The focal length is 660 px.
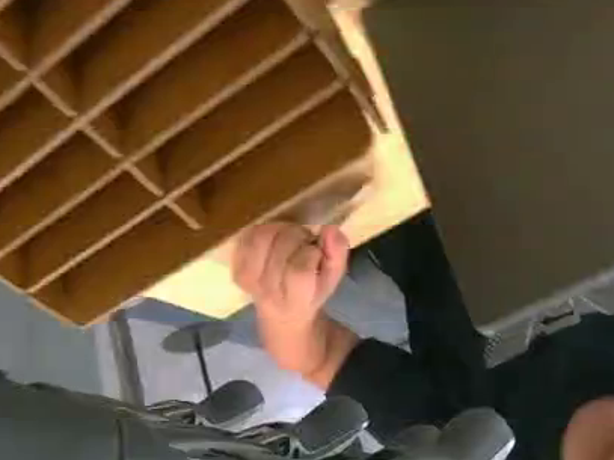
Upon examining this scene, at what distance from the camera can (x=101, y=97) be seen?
27.5 centimetres

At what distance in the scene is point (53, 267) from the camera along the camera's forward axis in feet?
1.100

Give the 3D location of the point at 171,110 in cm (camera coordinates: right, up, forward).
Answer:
(-5.9, 5.1, 28.9)

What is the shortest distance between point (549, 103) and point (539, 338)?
0.580 m

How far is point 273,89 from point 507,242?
0.121m

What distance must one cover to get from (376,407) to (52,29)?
0.624 metres

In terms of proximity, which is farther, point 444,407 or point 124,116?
point 444,407

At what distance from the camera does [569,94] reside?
0.273 m

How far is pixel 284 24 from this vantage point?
0.270m

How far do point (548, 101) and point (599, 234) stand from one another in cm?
7.2

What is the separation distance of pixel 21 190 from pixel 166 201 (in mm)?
78

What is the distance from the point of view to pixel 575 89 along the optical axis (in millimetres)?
272

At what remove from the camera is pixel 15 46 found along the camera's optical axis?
26.4 centimetres

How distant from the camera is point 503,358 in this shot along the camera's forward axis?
0.798 m

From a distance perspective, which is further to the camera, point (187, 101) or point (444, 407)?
point (444, 407)

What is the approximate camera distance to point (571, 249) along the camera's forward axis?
0.235 metres

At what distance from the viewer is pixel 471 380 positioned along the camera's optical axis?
2.583 feet

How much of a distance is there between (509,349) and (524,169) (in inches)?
22.73

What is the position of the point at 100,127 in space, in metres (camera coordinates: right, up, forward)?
(-0.090, 0.044, 0.289)

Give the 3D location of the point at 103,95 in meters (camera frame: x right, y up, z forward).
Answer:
(-0.084, 0.055, 0.276)
